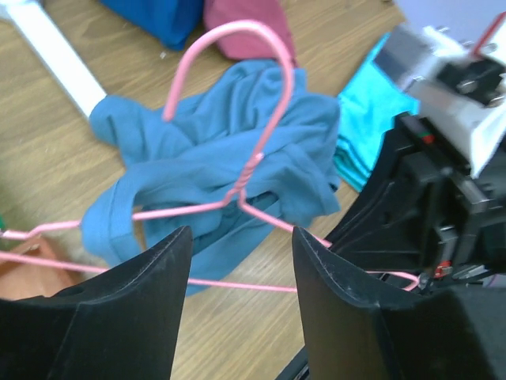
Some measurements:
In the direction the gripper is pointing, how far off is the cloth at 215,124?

around 0.237m

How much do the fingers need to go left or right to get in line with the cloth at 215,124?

0.044m left

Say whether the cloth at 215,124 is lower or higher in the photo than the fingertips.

higher

